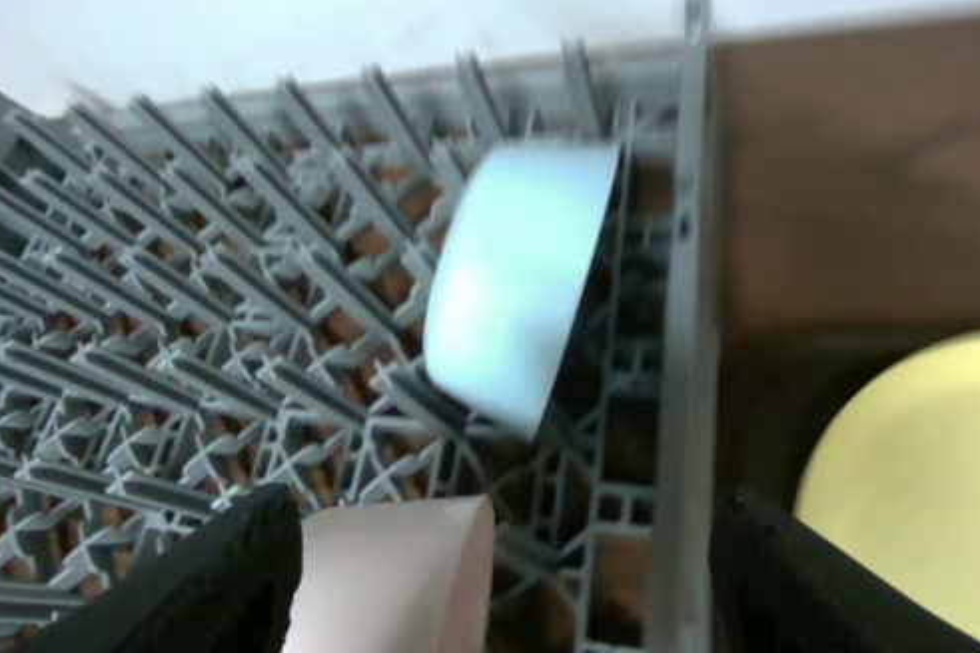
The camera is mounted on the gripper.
Input: am I lined up on the light blue bowl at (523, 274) to within 3.9 cm
Output: Yes
Input: how far do the fingers have to go forward to get to the light blue bowl
Output: 12.0 cm
